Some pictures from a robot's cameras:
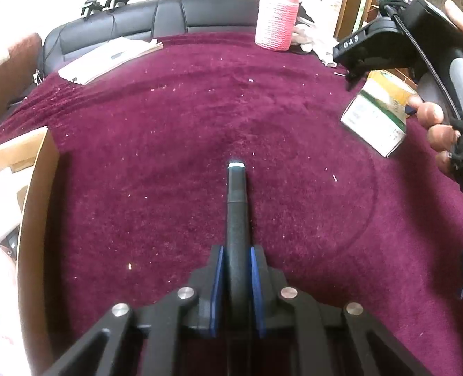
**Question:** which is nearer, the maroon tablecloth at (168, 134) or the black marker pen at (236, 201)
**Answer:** black marker pen

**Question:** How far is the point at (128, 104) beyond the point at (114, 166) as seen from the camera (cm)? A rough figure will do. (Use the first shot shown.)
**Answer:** 6

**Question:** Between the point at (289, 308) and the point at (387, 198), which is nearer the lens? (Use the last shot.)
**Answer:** point at (289, 308)

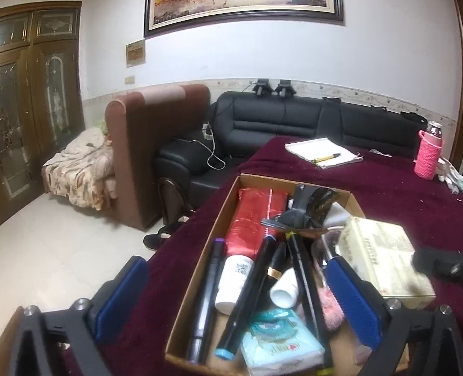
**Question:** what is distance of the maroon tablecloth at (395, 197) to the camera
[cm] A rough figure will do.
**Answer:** 39

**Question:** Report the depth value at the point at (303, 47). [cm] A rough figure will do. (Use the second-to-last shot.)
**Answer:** 41

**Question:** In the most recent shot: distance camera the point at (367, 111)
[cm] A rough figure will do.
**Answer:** 129

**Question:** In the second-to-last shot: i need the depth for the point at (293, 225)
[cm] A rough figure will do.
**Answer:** 14

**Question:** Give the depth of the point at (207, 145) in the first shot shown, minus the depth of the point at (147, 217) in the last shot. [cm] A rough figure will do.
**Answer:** -124

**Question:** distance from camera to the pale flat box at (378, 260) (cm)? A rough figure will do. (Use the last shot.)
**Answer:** 14

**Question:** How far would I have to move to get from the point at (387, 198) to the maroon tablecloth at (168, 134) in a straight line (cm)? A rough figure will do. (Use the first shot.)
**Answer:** 22

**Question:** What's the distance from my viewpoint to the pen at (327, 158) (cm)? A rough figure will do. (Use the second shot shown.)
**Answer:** 56

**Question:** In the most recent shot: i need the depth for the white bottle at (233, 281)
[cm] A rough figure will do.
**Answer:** 19

